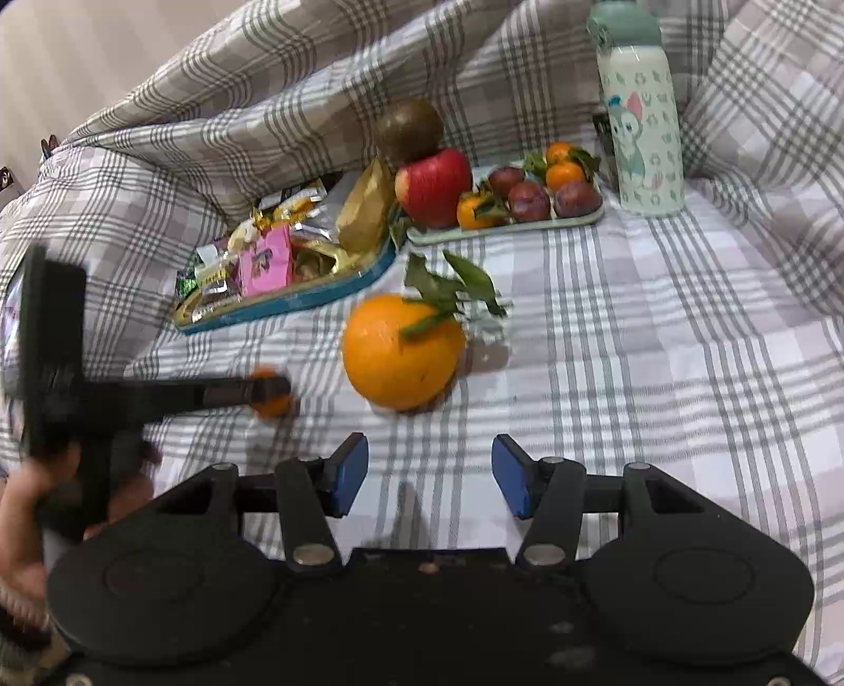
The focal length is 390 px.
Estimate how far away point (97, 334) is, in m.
0.353
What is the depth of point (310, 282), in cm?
34.9
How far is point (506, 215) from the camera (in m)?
0.315
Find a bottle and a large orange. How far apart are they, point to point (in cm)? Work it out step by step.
Bottle: at (637, 86), depth ≈ 22.8 cm
Large orange: at (394, 372), depth ≈ 21.3 cm
Difference in the image plane ≈ 28.5 cm
Depth difference = 22.8 − 21.3 = 1.5 cm
Total distance = √(difference in the image plane² + depth difference²) = √(28.5² + 1.5²) = 28.5 cm
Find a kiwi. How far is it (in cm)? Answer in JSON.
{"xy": [409, 132], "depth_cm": 31.0}
